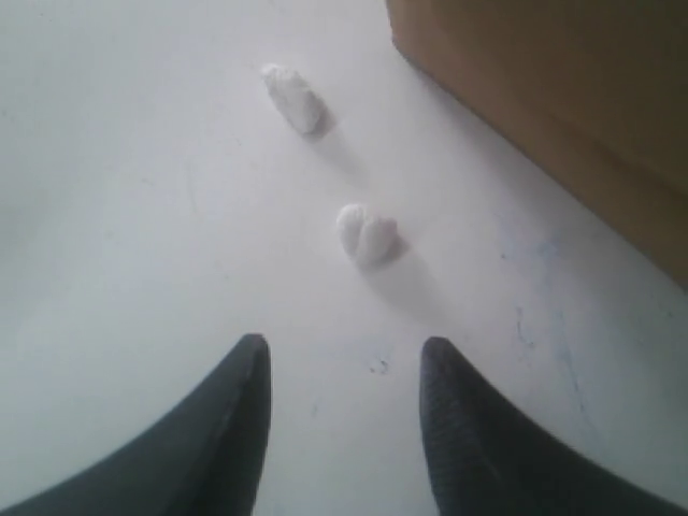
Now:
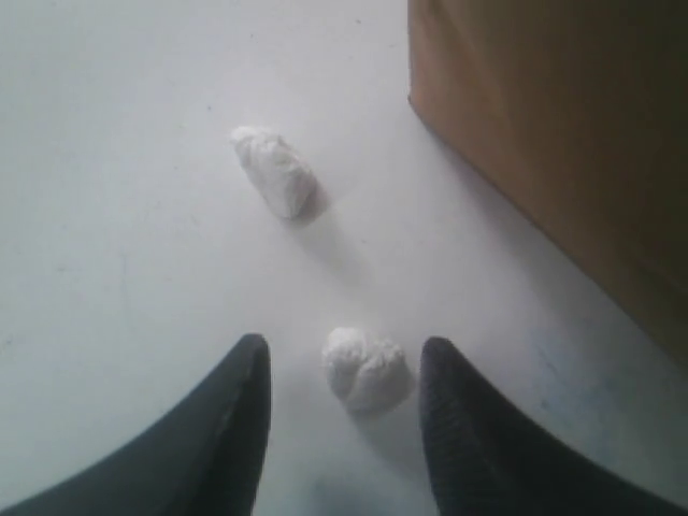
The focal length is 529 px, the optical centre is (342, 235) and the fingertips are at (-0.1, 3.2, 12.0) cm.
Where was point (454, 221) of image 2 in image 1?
[430, 130]
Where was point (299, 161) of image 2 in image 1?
[312, 89]
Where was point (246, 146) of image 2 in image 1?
[272, 78]
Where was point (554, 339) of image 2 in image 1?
[511, 211]
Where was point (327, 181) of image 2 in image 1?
[333, 105]
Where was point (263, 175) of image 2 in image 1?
[286, 98]
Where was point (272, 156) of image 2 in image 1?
[292, 81]
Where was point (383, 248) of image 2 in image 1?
[378, 151]
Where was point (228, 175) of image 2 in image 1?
[259, 102]
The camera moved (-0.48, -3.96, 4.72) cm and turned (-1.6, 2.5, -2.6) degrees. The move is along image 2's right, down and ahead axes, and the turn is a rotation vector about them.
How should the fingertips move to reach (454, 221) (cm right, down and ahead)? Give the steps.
Match in image 1: (430, 130)
Lens distortion: small
Without the rotation = (430, 130) rotated by (1.6, -2.5, 2.6) degrees = (412, 119)
Shift in y = 119 − 221 = -102 px
Pixels from centre = 119 − 235 = -116 px
Depth = (focal length × move down − pixels from centre × move ahead) ÷ shift = (529 × (-3.96) − (-116) × 4.72) ÷ (-102) = (-2094.84 − (-547.52)) ÷ (-102) = -1547.32 ÷ (-102) = 15.2 cm
Right of the camera = (x − centre x) × depth ÷ focal length = (454 − 342) × 15.2 ÷ 529 = 3.2 cm
Down from the camera = (y − centre y) × depth ÷ focal length = (221 − 235) × 15.2 ÷ 529 = -0.4 cm
From the fingertips = (right, down, depth) − fingertips = (3.2, -0.4, 15.2) − (-0.1, 3.2, 12.0) = (3.3, -3.6, 3.2) cm
Would closing now pinch that exact spot? no
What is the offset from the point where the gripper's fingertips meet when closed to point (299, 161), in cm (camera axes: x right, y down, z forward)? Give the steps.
Match in image 1: (312, 89)
Lens distortion: small
Without the rotation = (312, 89) rotated by (1.6, -2.5, 2.6) degrees = (296, 71)
Shift in y = 71 − 161 = -90 px
Pixels from centre = 71 − 235 = -164 px
Depth = (focal length × move down − pixels from centre × move ahead) ÷ shift = (529 × (-3.96) − (-164) × 4.72) ÷ (-90) = (-2094.84 − (-774.08)) ÷ (-90) = -1320.76 ÷ (-90) = 14.7 cm
Right of the camera = (x − centre x) × depth ÷ focal length = (299 − 342) × 14.7 ÷ 529 = -1.2 cm
Down from the camera = (y − centre y) × depth ÷ focal length = (161 − 235) × 14.7 ÷ 529 = -2.1 cm
From the fingertips = (right, down, depth) − fingertips = (-1.2, -2.1, 14.7) − (-0.1, 3.2, 12.0) = (-1.1, -5.3, 2.7) cm
Would closing now pinch that exact spot? no
